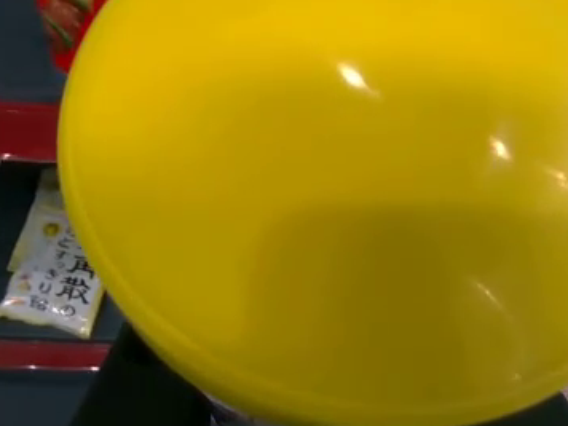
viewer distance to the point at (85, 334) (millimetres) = 661
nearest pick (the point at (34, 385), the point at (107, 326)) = point at (107, 326)
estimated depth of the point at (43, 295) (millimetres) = 668
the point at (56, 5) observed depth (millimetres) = 313
